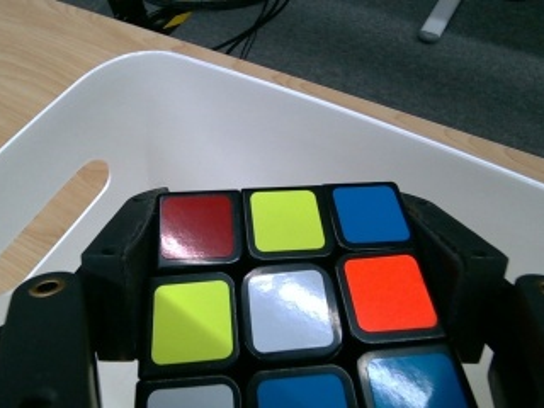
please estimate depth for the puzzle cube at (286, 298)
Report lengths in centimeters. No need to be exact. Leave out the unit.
8
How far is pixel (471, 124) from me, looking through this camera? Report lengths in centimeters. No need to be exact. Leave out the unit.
116
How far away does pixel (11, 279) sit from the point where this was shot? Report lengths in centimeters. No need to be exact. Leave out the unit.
27
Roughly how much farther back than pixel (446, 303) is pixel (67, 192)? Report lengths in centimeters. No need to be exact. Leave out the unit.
23
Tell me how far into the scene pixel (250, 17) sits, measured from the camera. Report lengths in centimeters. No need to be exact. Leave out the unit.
143
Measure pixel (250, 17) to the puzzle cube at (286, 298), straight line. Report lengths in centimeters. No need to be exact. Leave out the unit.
155
